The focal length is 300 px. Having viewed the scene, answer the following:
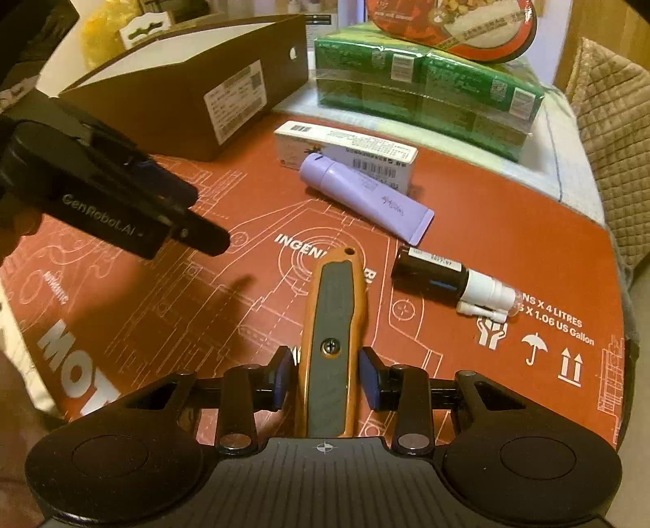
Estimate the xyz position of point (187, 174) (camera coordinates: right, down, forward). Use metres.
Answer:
(-0.144, -0.112, 0.283)

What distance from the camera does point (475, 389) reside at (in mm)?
76

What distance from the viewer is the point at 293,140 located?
0.817 ft

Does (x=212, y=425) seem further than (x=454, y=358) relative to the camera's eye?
No

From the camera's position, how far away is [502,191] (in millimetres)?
255

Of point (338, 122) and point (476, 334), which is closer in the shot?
point (476, 334)

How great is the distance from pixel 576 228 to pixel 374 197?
0.22m

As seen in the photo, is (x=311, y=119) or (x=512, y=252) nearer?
(x=512, y=252)

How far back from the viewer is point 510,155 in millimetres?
276

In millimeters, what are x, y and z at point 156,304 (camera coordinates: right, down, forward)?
(-121, 17, 196)

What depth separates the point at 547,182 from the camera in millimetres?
263

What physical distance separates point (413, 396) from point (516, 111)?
1.014ft

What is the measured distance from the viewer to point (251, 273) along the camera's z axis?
20.9cm

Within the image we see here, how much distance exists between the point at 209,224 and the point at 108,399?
13.7 centimetres

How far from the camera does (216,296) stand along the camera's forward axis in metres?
0.20

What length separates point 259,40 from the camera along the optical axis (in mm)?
263

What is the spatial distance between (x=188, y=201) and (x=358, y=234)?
0.13 m

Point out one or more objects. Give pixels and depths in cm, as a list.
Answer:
- brown box (183, 101): 23.1 cm
- orange utility knife (330, 325): 14.7 cm
